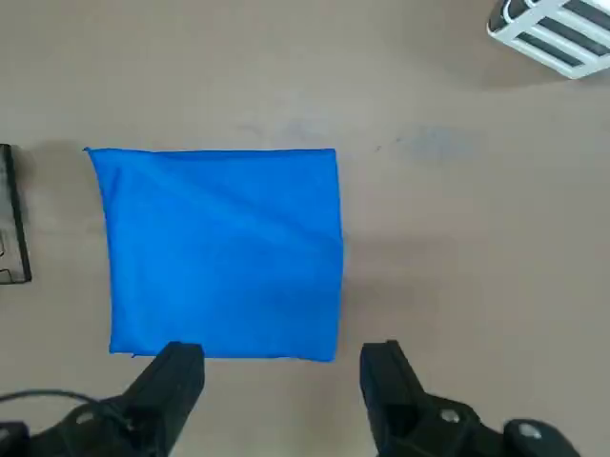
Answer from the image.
### For my lab report, what is the width of the blue towel at (224, 251)? Answer in centimetres.
The blue towel at (224, 251): about 38.4 centimetres.

### Tell me how far into the scene the blue towel at (224, 251) sits, measured from the camera. Answer in centimetres.
Around 60.0 centimetres.

### Work out how far the white box at (558, 29) is from the camera's viewpoint. Answer in centimetres.
Approximately 47.2 centimetres.

